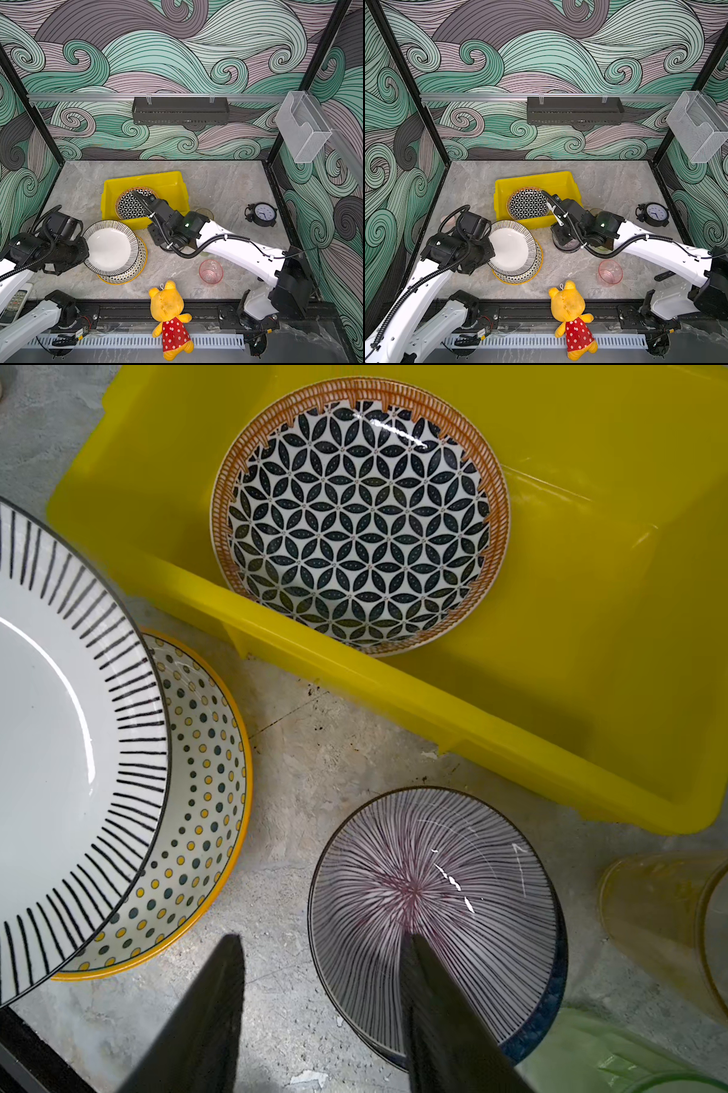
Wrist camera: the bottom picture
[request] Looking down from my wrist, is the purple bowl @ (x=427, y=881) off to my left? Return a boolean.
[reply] False
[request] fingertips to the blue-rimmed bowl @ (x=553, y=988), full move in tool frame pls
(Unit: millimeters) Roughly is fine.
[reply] The fingertips need to go 105 mm to the right, 93 mm down and 50 mm forward.
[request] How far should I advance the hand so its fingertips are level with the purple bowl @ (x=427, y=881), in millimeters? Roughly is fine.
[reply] 107 mm ahead.
